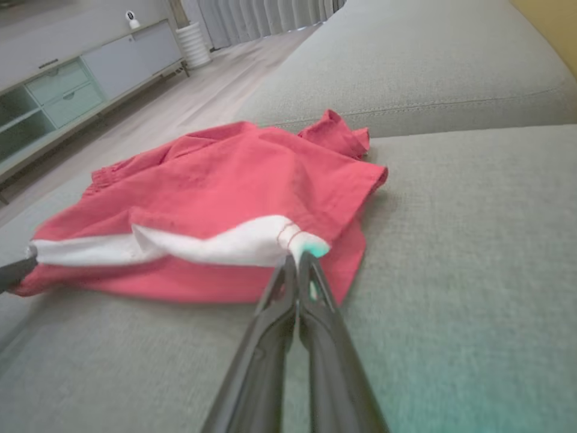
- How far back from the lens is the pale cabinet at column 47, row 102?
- 188 cm
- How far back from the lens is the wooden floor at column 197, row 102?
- 216 cm
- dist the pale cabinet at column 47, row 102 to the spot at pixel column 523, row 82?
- 241 cm
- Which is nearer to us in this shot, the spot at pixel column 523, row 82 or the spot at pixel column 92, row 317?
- the spot at pixel column 92, row 317
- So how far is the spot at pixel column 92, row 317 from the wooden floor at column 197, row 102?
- 221 cm
